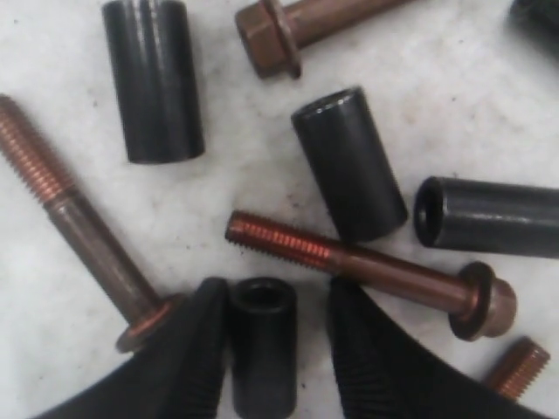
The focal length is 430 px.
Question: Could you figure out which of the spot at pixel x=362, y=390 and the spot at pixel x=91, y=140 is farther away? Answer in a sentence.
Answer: Comparing the spot at pixel x=362, y=390 with the spot at pixel x=91, y=140, the object at greater depth is the spot at pixel x=91, y=140.

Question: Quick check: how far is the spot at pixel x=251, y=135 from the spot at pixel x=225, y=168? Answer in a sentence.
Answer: The spot at pixel x=225, y=168 lies at a distance from the spot at pixel x=251, y=135 of about 0.011 m.

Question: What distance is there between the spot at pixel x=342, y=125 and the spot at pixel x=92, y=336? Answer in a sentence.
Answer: The actual distance between the spot at pixel x=342, y=125 and the spot at pixel x=92, y=336 is close to 0.091 m.

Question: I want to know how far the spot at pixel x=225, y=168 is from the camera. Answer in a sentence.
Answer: In camera coordinates, the spot at pixel x=225, y=168 has a depth of 0.110 m.

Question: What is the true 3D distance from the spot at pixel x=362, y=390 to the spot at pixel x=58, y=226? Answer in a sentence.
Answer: The estimated distance from the spot at pixel x=58, y=226 to the spot at pixel x=362, y=390 is 0.078 m.

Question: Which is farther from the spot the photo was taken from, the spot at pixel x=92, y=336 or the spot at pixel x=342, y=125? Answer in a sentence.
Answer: Ranking the spot at pixel x=92, y=336 and the spot at pixel x=342, y=125 by depth, the farther comes out as the spot at pixel x=92, y=336.

